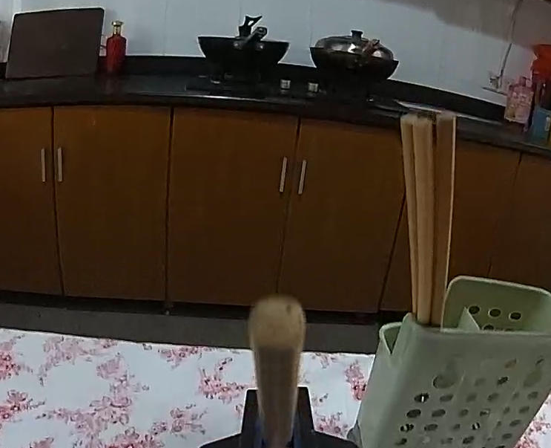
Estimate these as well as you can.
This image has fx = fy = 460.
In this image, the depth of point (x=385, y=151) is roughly 143 centimetres.
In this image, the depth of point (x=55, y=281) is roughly 149 centimetres.
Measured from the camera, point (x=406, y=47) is 185 centimetres away.
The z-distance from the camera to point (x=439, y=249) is 20 centimetres.
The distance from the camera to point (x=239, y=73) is 153 centimetres.
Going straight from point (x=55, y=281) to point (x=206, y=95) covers 83 centimetres.
